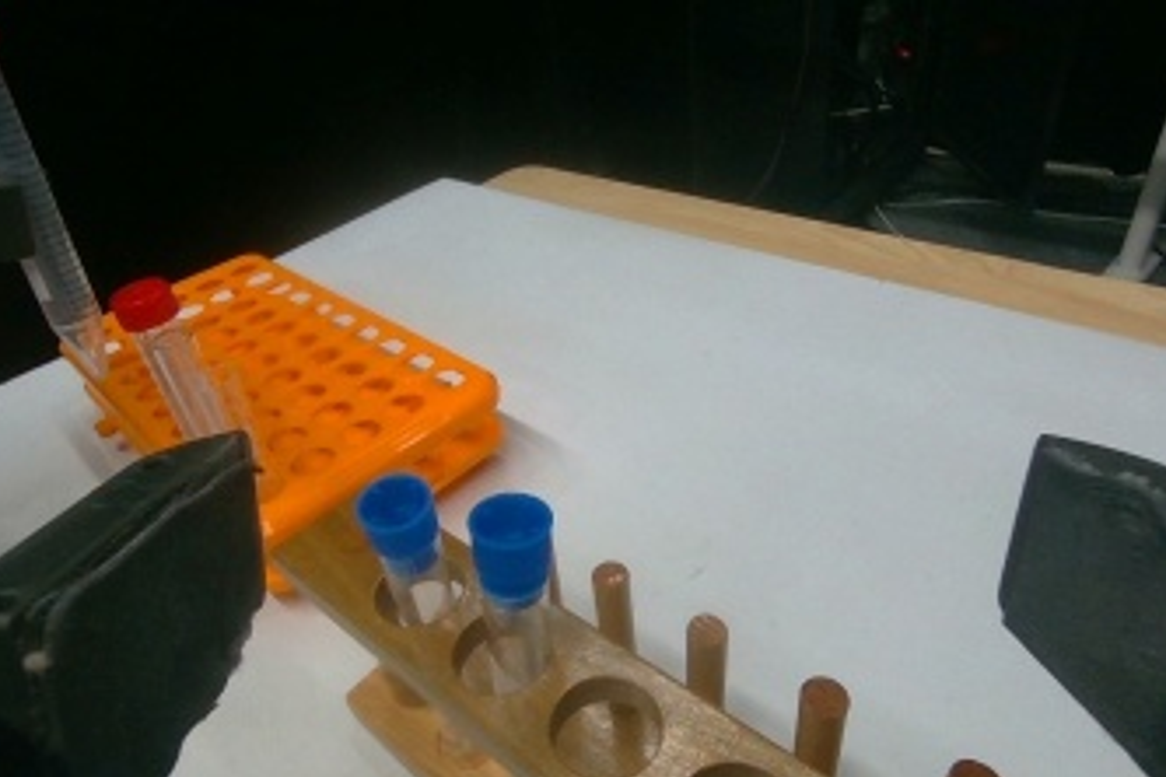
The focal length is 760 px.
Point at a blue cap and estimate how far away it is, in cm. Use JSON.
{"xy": [509, 516], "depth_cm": 14.8}
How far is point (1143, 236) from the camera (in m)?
1.422
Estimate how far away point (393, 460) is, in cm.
30.0
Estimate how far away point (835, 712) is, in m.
0.161
